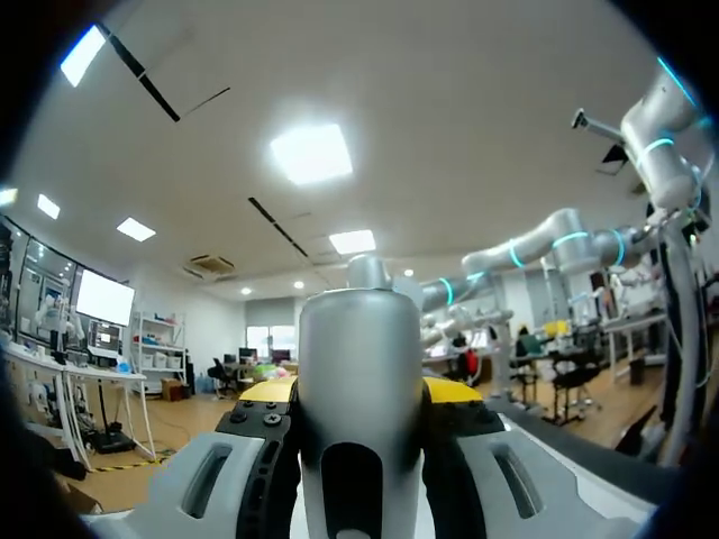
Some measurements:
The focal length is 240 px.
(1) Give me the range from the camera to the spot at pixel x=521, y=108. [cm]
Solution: 129.7 centimeters
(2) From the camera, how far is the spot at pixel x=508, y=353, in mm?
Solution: 1971 millimeters
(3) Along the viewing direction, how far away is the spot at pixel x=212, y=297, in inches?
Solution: 189.1 inches
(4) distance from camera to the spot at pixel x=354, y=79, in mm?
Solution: 1206 millimeters
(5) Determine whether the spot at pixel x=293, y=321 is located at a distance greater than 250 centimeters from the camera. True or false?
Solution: True
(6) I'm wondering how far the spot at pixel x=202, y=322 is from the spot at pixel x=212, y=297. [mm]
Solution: 698 millimeters
